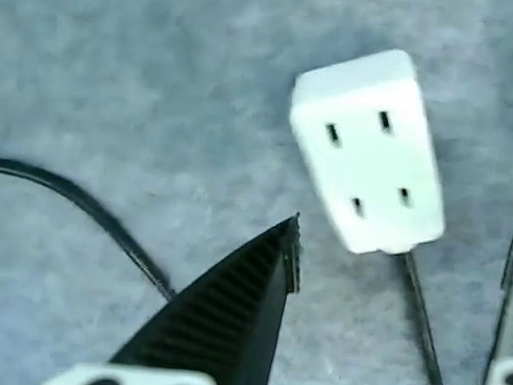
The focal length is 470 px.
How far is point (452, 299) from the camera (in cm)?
15.4
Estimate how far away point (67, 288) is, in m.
0.163
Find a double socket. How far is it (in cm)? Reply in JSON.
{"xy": [368, 152], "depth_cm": 11.6}
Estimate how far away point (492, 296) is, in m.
0.152
